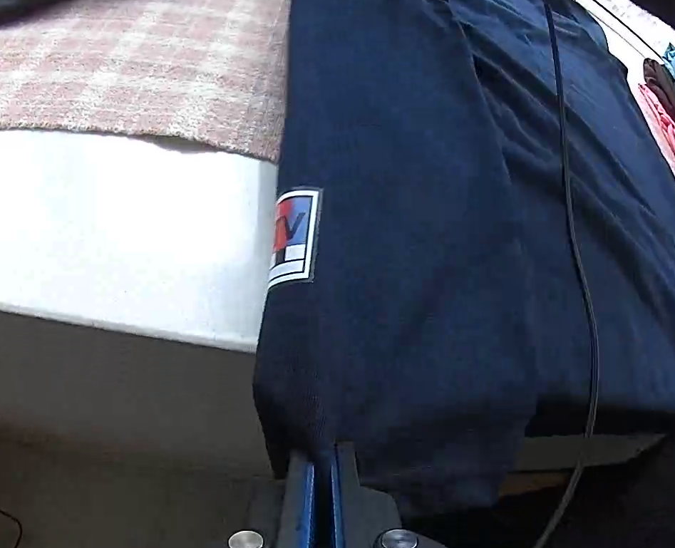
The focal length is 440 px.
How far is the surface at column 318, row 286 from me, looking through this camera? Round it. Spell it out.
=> thirteen centimetres
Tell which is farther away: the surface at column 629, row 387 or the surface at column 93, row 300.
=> the surface at column 629, row 387
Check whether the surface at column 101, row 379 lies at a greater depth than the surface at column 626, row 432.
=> no
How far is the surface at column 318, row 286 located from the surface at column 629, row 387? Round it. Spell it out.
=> seventeen centimetres
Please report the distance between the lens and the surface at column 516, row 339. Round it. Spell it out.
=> fifteen centimetres
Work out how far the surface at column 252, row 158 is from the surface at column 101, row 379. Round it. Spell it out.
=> ten centimetres
